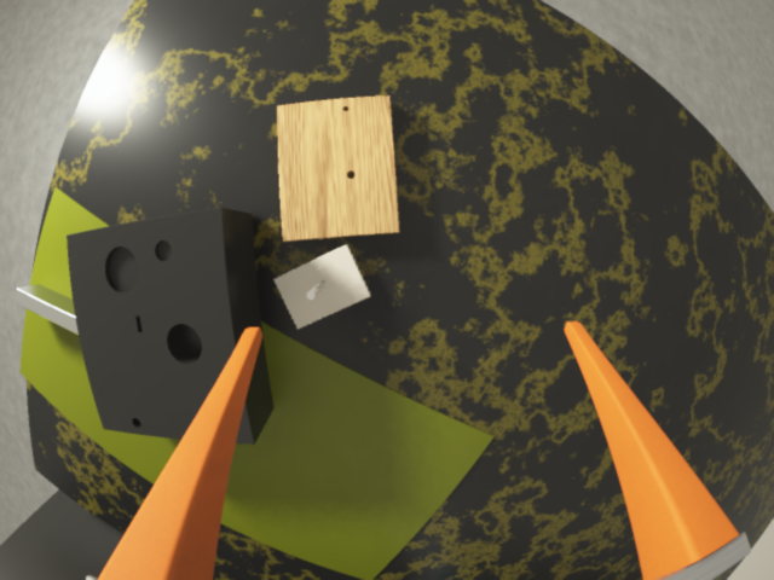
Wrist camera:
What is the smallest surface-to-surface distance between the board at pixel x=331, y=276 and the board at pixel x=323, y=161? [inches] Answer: 0.3
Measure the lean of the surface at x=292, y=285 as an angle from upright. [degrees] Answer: 90
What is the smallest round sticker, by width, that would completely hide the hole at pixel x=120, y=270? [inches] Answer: 1.5
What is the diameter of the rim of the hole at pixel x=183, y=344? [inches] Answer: 1.2
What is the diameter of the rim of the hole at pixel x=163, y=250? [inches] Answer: 0.6
